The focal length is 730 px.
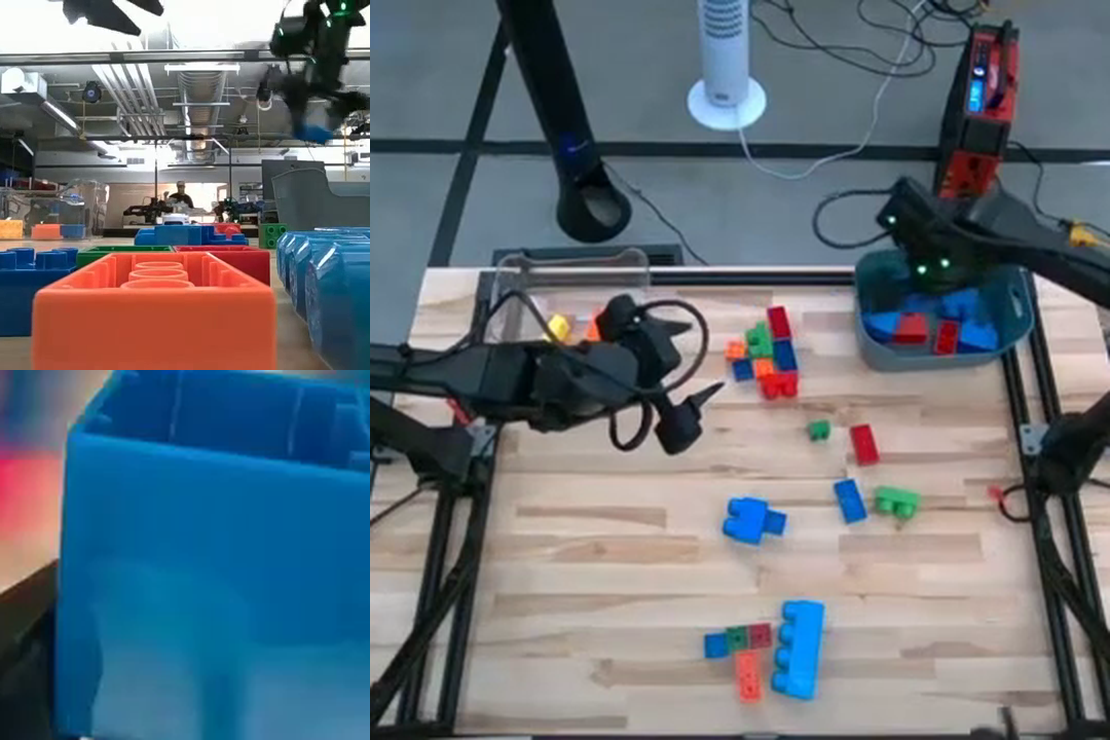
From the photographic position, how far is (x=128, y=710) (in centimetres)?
8.8

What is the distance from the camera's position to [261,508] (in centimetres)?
7.4

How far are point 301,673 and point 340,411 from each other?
0.119 feet

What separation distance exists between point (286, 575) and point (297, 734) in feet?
0.069

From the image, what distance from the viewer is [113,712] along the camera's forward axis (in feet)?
0.289

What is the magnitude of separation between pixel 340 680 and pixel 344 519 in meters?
0.020

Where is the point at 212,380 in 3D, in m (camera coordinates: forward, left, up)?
(0.100, -0.004, 0.025)

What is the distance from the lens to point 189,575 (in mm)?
79

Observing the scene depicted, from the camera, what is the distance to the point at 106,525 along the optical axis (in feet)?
0.254

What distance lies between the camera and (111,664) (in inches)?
3.35

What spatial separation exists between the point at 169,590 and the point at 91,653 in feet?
0.040

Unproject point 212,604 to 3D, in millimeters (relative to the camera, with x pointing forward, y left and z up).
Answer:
(80, -3, -5)

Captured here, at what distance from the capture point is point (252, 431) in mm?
102

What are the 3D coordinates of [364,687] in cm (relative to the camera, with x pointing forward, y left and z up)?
(8.3, -2.0, -1.5)

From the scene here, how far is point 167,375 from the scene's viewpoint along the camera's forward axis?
0.100 m

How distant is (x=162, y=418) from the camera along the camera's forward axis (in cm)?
10.2

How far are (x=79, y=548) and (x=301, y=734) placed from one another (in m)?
0.034

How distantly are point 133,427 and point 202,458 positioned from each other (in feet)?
0.087
